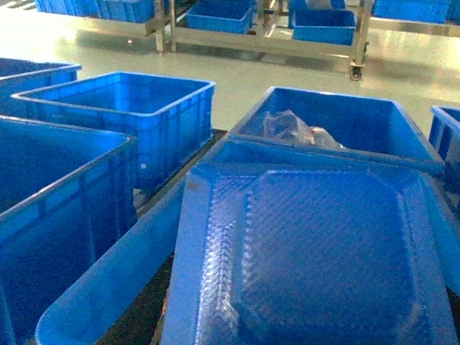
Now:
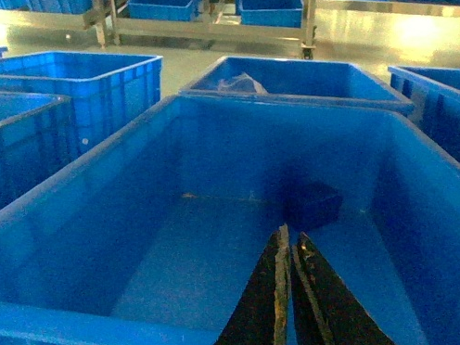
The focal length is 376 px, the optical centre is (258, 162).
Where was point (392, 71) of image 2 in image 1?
[435, 113]
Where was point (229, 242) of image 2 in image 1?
hidden
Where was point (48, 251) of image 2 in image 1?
[121, 294]
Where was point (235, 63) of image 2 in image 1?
[281, 95]
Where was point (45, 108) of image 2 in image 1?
[117, 149]
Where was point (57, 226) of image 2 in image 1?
[128, 275]
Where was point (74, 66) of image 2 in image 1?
[136, 85]
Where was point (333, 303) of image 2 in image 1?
on the gripper
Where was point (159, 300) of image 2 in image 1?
hidden
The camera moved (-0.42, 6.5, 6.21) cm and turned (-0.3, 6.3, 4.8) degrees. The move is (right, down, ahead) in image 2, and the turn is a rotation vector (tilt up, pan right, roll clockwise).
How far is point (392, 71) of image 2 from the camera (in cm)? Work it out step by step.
Same point in image 1: (435, 113)
Lens distortion: small
With the camera's turn undone = (435, 113) rotated by (0.3, -6.3, -4.8) degrees = (382, 101)
Disparity in y = 101 - 71 = 30 px
Pixels from centre = 101 - 162 = -61 px
Depth = (focal length * move down - pixels from centre * move ahead) / disparity = (376 * 6.5 - (-61) * 6.21) / 30 = (2444 - (-378.81)) / 30 = 2822.81 / 30 = 94.1 cm
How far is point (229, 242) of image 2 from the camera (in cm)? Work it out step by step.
Same point in image 1: hidden, so can't triangulate
Depth by eye: about 48.0 cm
